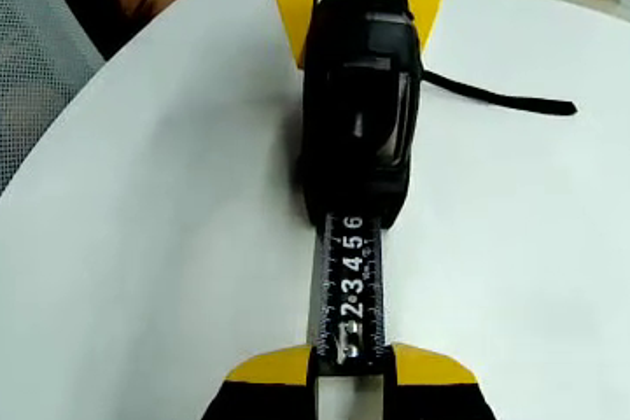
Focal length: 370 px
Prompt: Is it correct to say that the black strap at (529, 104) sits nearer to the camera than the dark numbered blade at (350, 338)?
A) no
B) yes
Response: A

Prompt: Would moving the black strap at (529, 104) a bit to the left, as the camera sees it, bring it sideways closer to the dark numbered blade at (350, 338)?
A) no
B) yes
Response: B

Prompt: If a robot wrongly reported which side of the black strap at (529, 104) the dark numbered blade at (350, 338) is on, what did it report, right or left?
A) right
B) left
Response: A

